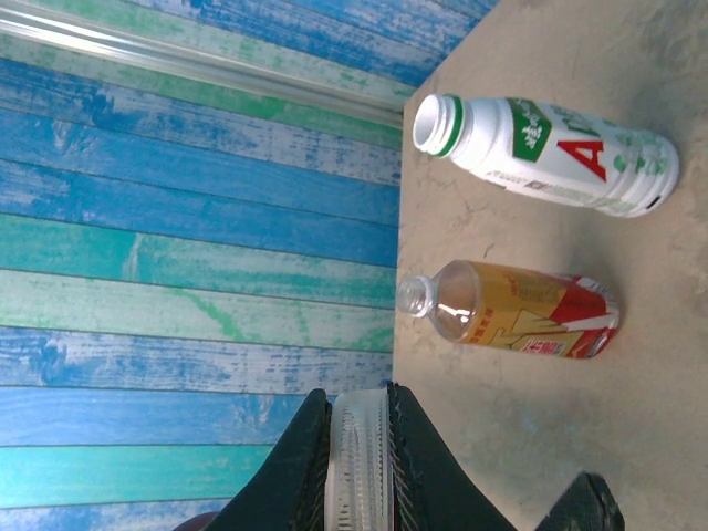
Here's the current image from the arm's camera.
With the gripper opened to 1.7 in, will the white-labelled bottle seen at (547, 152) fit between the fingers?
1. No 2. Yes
1
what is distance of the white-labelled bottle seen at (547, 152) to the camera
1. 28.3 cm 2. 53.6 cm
1
